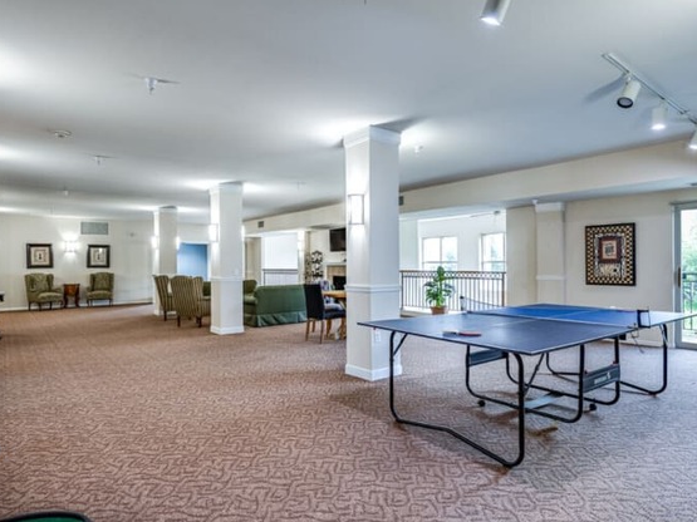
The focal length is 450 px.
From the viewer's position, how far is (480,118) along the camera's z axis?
13.9 ft

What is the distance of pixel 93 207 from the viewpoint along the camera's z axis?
10.6 meters

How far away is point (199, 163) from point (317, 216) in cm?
466

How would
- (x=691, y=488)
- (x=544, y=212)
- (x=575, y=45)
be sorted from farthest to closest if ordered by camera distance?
(x=544, y=212)
(x=575, y=45)
(x=691, y=488)

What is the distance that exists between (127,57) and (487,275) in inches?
320

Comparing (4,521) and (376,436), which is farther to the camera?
(376,436)

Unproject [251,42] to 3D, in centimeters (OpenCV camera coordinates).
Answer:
(-60, -138, 283)

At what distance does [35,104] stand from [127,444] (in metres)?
2.97

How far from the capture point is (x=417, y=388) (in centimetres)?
424

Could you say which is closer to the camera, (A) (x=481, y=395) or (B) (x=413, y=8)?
(B) (x=413, y=8)

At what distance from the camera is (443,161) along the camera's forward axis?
5911 mm

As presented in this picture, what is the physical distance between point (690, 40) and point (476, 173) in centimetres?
397

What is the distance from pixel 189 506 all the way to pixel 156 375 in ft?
9.45

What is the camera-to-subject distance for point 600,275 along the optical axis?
6.57 m

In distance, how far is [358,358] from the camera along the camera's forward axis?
4.69 meters

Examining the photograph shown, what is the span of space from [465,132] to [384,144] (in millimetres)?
861

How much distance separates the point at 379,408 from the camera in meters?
3.70

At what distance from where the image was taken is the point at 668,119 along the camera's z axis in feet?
13.7

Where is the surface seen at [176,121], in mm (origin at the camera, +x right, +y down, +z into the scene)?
(-1649, -1347, 4351)

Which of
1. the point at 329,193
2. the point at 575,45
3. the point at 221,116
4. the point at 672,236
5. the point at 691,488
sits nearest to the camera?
the point at 691,488

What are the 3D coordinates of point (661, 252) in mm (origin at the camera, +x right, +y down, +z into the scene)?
(4330, -114, 6019)

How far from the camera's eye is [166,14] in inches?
99.2

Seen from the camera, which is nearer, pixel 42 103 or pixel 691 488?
pixel 691 488
